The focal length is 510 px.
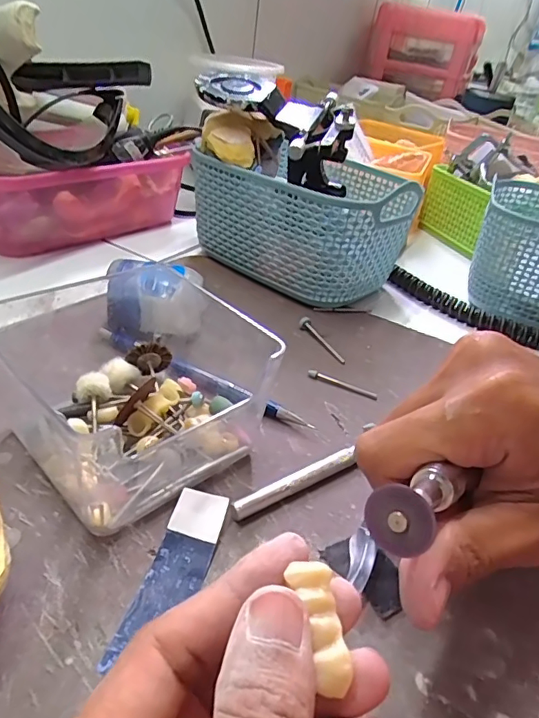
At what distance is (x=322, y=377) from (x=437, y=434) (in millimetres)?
146

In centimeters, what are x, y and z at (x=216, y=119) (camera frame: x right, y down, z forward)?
(-3.7, -16.9, 36.0)

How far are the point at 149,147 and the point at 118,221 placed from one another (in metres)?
0.067

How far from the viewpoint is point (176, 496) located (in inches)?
8.41

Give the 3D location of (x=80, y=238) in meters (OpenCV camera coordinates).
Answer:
(-0.155, -0.098, 0.416)

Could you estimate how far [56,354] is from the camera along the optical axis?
0.285m

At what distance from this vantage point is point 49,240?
39.5 cm

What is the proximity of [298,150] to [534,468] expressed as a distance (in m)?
0.240

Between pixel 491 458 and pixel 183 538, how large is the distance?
0.117 metres

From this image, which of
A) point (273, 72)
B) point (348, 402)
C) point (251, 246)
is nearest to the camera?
point (348, 402)

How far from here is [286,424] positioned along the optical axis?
267 mm

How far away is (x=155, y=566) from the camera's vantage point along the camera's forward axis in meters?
0.191

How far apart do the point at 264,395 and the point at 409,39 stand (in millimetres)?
953

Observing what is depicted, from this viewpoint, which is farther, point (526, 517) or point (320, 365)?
point (320, 365)

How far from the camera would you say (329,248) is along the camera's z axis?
1.117ft

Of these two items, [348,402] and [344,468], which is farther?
[348,402]

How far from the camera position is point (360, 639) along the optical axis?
0.179 metres

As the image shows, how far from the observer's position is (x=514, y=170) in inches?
19.91

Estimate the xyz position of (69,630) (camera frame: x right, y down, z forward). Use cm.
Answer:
(-6.6, 9.0, 16.9)

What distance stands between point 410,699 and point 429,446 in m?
0.084

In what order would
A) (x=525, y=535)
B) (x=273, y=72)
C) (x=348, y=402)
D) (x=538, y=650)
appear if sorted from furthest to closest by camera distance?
1. (x=273, y=72)
2. (x=348, y=402)
3. (x=538, y=650)
4. (x=525, y=535)

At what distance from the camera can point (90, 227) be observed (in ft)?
1.391

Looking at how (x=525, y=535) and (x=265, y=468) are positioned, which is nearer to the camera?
(x=525, y=535)
